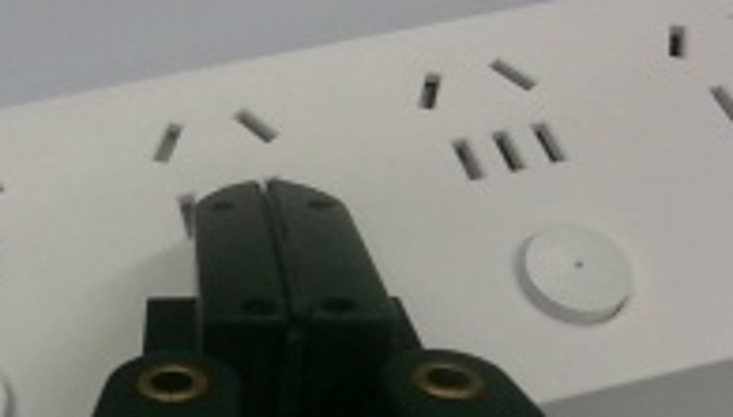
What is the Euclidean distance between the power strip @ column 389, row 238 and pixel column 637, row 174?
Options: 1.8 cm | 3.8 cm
3.8 cm
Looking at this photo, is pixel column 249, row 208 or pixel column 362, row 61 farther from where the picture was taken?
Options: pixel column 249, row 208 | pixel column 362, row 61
pixel column 362, row 61
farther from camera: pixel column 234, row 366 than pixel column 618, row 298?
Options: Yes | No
No
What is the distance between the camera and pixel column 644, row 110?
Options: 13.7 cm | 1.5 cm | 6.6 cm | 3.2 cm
13.7 cm
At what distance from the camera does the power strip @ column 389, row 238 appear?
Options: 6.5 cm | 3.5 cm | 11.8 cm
11.8 cm
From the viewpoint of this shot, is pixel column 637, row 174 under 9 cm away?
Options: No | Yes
No
